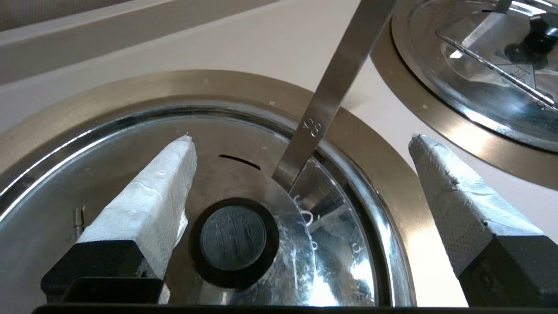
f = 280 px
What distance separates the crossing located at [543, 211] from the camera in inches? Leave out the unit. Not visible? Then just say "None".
None

How far into the scene is the point at [203, 140], counting from the camera in inches? Leave out the unit.
7.6

Compare the depth of the small black knob located at [233, 238] and the point at [140, 88]; which is closer to the camera? Not visible? Then just say "None".
small black knob located at [233, 238]

In this picture, how far from the camera is the point at [295, 13] in inches? Leave out the unit.
11.3

